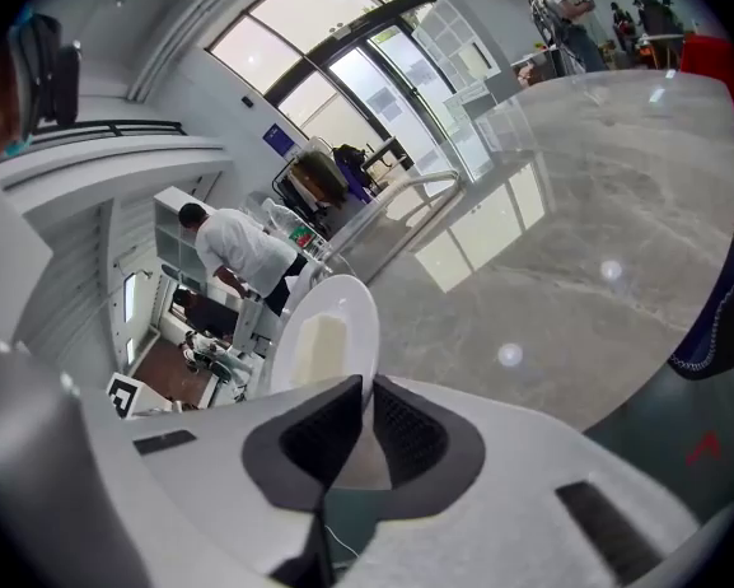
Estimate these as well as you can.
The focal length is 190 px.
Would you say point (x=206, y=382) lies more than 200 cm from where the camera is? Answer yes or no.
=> Yes
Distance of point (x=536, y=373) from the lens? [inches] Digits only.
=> 3.6
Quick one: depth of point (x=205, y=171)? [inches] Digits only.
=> 75.8
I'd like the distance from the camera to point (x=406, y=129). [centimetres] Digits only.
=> 254.5
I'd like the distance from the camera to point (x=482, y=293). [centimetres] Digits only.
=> 15.0
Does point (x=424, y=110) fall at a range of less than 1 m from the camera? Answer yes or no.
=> No
